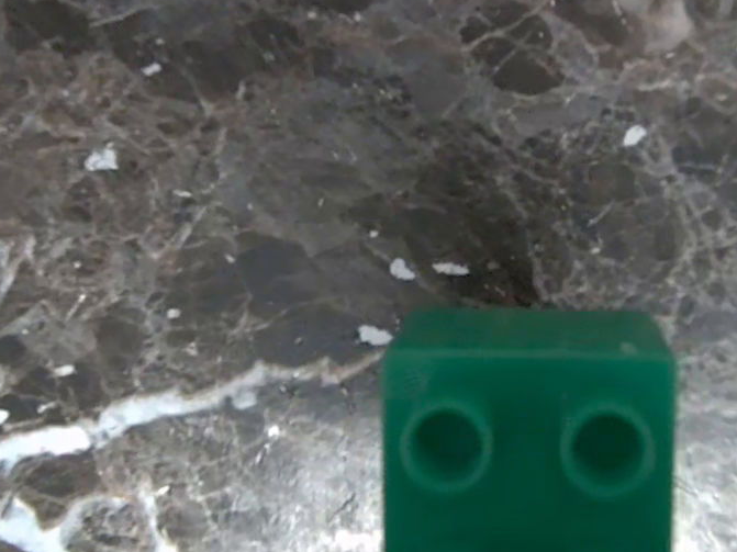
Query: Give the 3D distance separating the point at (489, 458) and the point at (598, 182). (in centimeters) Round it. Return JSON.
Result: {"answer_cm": 7}
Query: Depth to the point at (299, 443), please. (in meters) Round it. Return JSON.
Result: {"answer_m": 0.15}
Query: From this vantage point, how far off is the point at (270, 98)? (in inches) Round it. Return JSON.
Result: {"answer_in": 6}
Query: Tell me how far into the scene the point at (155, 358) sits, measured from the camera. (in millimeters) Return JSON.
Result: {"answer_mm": 156}
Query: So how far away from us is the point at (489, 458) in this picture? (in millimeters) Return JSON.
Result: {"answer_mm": 76}
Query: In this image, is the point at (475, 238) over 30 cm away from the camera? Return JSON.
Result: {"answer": false}
